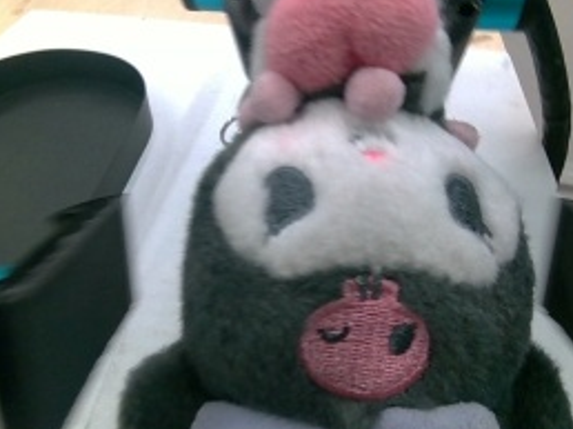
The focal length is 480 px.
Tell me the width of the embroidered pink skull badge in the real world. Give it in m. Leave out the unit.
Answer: 0.015
